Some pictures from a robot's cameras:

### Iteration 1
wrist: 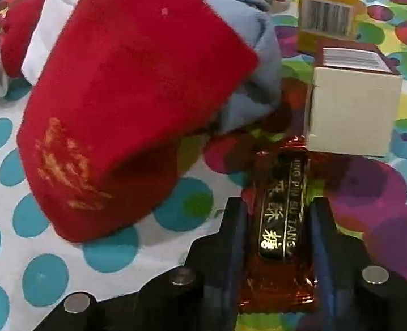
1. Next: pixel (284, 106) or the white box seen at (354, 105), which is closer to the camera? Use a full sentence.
When pixel (284, 106) and the white box seen at (354, 105) are compared by distance to the camera, the closer is the white box seen at (354, 105).
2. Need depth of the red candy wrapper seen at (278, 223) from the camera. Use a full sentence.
Measured from the camera, the red candy wrapper seen at (278, 223) is 11.6 cm away.

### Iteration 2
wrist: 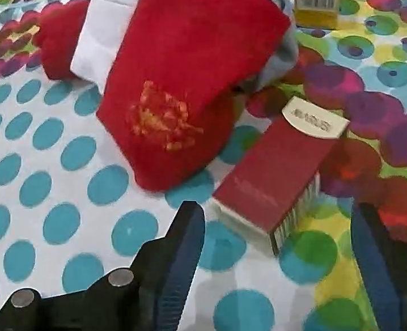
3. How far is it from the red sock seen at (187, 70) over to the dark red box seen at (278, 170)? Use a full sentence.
distance from the red sock seen at (187, 70) to the dark red box seen at (278, 170) is roughly 5.4 cm
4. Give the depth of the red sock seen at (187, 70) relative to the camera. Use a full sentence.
Along the camera's viewing axis, the red sock seen at (187, 70) is 13.8 cm out.

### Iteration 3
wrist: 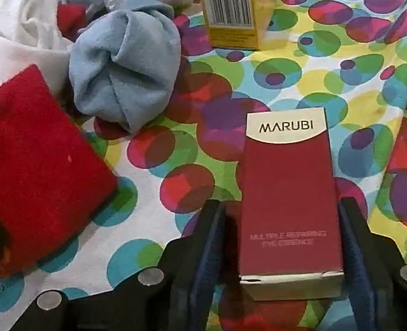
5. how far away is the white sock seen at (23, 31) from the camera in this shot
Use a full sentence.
The distance between the lens and the white sock seen at (23, 31) is 14.1 cm.
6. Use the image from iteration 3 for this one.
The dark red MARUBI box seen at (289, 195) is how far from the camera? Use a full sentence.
From the look of it, the dark red MARUBI box seen at (289, 195) is 10.1 cm from the camera.

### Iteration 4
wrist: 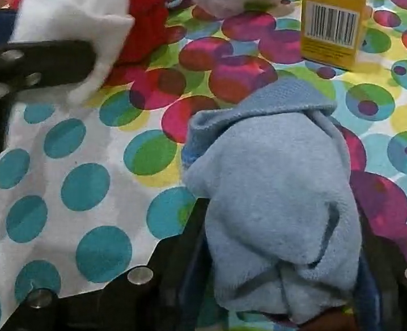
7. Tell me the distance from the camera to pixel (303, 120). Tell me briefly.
The camera's distance to pixel (303, 120) comes out to 10.5 cm.
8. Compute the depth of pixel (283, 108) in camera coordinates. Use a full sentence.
From the viewpoint of this photo, pixel (283, 108) is 11.2 cm away.
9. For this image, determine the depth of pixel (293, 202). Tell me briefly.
The range from the camera to pixel (293, 202) is 8.3 cm.

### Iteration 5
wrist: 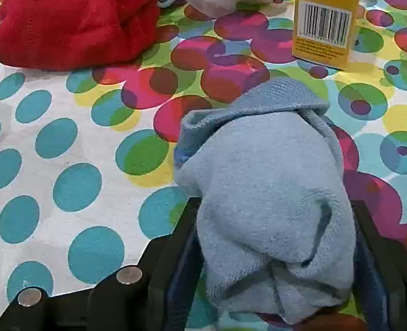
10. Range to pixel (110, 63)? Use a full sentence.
Seen from the camera, pixel (110, 63) lies at a depth of 18.7 cm.
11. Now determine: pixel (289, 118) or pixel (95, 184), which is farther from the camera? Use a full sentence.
As for pixel (289, 118) and pixel (95, 184), the farther away is pixel (95, 184).
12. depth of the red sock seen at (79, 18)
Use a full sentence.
The depth of the red sock seen at (79, 18) is 17.2 cm.

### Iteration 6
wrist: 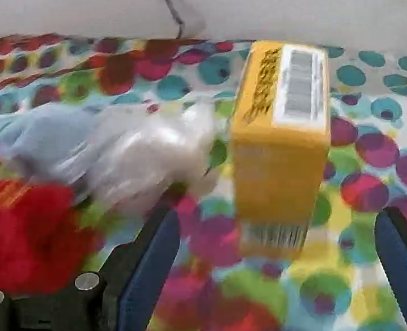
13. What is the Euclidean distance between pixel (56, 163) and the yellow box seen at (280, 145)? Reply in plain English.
Straight-line distance, pixel (56, 163) to the yellow box seen at (280, 145): 11.2 cm.
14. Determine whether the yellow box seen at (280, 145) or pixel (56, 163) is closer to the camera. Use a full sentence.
Of pixel (56, 163) and the yellow box seen at (280, 145), the one nearer the lens is the yellow box seen at (280, 145).
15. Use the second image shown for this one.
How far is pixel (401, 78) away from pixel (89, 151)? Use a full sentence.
A string stretched from pixel (401, 78) to pixel (89, 151) would measure 18.9 cm.
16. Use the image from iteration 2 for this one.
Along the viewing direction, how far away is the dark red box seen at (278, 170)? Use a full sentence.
The camera sees the dark red box seen at (278, 170) at a depth of 13.4 cm.
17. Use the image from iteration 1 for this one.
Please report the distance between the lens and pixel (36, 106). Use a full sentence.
Seen from the camera, pixel (36, 106) lies at a depth of 11.5 cm.
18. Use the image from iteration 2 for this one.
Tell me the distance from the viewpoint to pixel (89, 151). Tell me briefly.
The distance from the camera to pixel (89, 151) is 19.9 cm.
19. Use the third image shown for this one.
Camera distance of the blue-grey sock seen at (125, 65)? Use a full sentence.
The blue-grey sock seen at (125, 65) has a depth from the camera of 13.9 cm.
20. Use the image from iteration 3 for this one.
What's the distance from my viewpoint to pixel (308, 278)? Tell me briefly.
From the lens, pixel (308, 278) is about 8.7 cm away.
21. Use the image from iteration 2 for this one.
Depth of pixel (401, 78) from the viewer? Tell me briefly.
The camera's distance to pixel (401, 78) comes out to 17.6 cm.
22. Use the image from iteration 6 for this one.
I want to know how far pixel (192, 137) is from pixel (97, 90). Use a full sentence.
A string stretched from pixel (192, 137) to pixel (97, 90) would measure 11.6 cm.
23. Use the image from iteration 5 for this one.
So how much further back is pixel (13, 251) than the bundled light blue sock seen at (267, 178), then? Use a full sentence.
Relative to the bundled light blue sock seen at (267, 178), pixel (13, 251) is further back by 4.8 cm.
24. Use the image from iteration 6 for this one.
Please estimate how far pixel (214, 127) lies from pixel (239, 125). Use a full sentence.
A string stretched from pixel (214, 127) to pixel (239, 125) would measure 8.2 cm.
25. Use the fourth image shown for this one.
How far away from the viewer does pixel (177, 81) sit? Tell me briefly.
Pixel (177, 81) appears at a camera distance of 17.8 cm.
